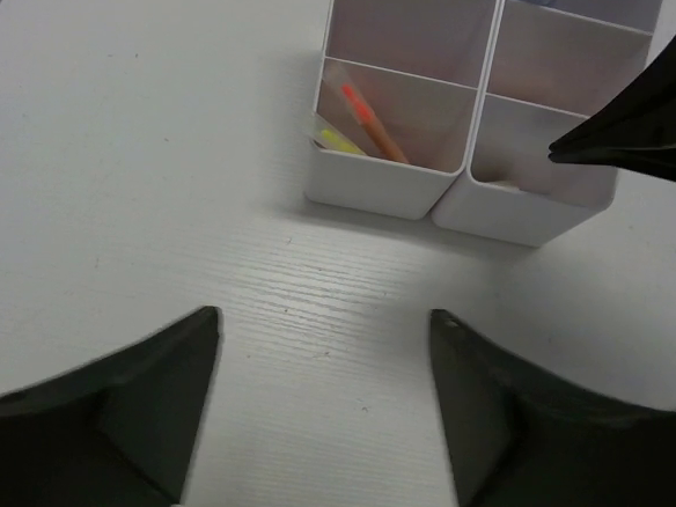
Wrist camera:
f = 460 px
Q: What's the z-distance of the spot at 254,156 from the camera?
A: 337 mm.
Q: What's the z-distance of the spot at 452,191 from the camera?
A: 293 mm.
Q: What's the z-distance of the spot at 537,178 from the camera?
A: 336 mm.
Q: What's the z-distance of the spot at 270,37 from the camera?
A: 375 mm.
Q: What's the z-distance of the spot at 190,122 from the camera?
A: 340 mm.
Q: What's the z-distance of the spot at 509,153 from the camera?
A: 314 mm.
